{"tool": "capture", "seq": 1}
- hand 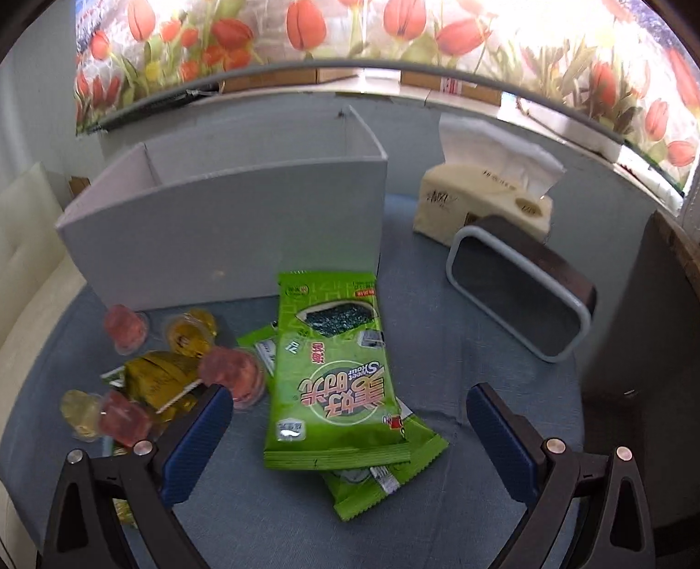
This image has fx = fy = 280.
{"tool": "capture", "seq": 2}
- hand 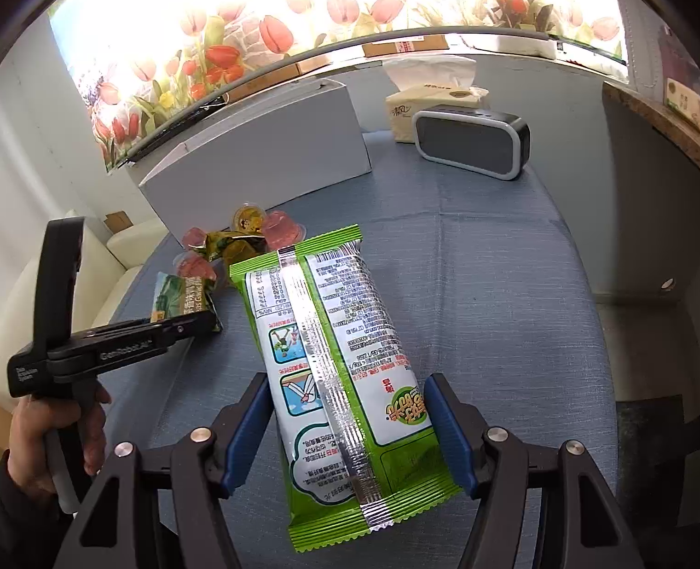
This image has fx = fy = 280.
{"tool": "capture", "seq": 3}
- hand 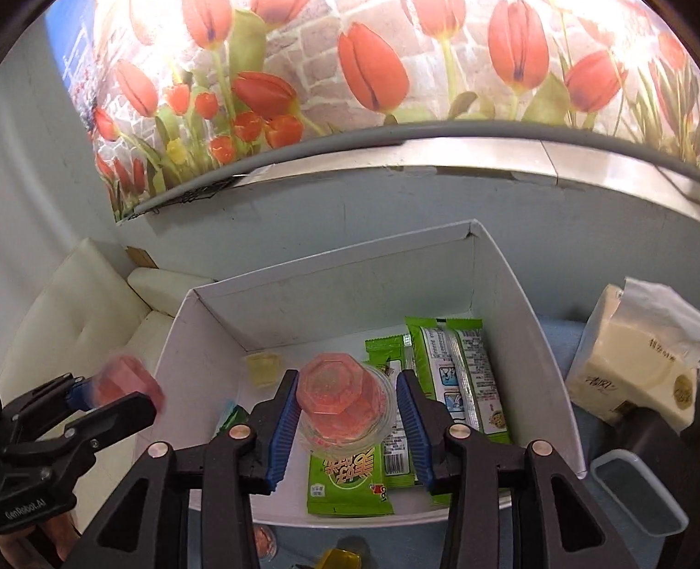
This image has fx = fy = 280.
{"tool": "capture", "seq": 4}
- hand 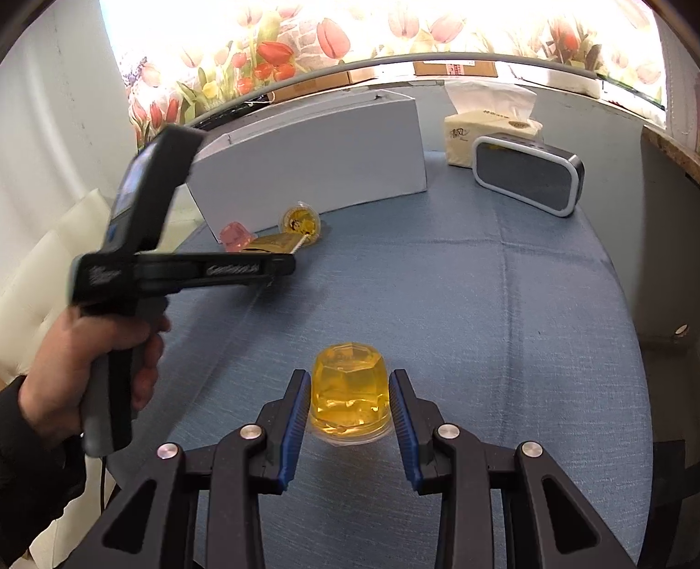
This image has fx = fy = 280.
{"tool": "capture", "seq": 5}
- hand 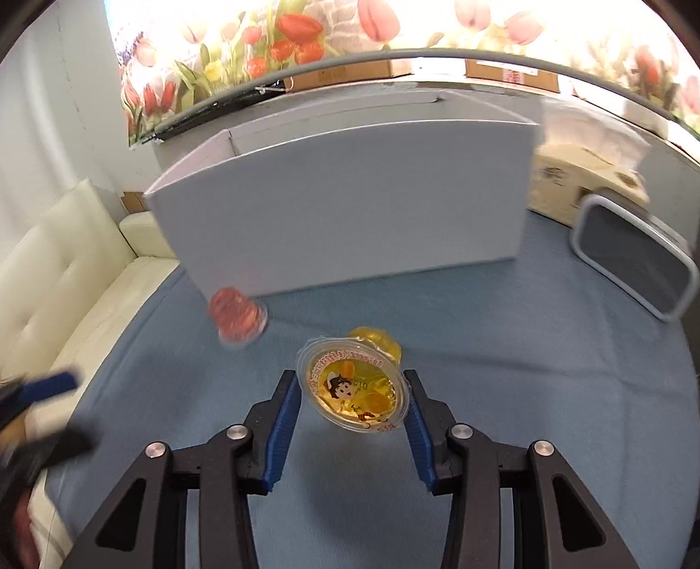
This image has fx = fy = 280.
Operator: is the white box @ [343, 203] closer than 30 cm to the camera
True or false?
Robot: true
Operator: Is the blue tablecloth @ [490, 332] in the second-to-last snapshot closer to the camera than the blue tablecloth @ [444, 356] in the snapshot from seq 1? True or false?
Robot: true
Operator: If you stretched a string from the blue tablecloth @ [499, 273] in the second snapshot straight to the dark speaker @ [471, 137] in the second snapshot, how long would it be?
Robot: 16.9 cm
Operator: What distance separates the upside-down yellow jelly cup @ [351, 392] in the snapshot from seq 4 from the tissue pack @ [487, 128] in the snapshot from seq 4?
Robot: 36.8 cm
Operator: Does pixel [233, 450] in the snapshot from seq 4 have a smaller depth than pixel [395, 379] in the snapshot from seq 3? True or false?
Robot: true
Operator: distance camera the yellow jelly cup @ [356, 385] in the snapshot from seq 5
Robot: 10.2 cm
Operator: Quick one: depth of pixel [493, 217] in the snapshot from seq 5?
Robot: 19.2 cm
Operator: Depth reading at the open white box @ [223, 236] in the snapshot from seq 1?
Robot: 19.2 cm
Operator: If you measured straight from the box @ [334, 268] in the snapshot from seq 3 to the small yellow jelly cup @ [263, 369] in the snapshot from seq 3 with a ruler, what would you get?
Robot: 14.0 cm
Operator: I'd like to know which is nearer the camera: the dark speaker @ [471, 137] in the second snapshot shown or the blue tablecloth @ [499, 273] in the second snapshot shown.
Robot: the blue tablecloth
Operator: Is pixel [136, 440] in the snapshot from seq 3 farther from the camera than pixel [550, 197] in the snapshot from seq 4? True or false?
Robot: false
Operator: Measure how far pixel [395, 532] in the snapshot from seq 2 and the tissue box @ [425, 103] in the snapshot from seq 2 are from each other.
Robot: 43.4 cm
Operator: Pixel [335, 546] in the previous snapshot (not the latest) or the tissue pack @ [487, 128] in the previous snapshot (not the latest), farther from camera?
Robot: the tissue pack @ [487, 128] in the previous snapshot (not the latest)
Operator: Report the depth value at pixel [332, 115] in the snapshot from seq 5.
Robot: 30.7 cm
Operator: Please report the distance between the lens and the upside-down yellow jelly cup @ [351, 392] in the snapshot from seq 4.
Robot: 10.5 cm
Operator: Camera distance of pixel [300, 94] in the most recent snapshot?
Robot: 44.4 cm
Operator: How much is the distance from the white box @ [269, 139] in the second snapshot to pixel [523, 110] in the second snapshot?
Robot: 48.8 cm
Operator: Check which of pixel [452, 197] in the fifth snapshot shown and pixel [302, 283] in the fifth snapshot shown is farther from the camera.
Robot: pixel [302, 283] in the fifth snapshot shown
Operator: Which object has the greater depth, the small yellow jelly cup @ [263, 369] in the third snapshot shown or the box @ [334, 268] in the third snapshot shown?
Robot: the small yellow jelly cup
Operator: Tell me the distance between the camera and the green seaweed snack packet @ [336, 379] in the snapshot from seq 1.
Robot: 16.0 cm
